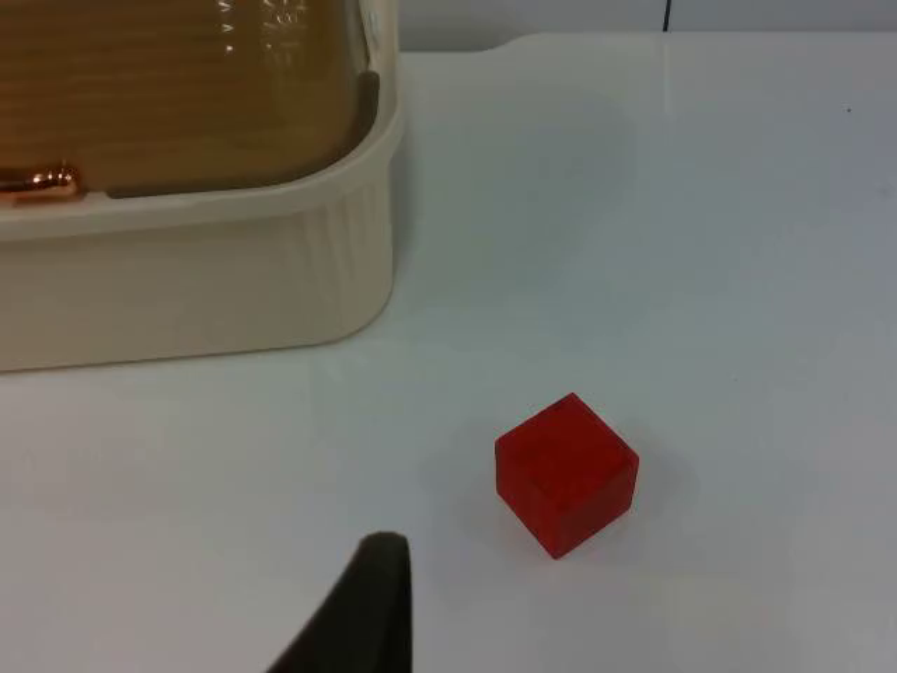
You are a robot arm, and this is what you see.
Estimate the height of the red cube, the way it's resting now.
Its top is 52 millimetres up.

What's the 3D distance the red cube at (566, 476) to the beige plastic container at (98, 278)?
It comes to 265 millimetres.

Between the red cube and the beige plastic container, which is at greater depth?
The beige plastic container sits farther back.

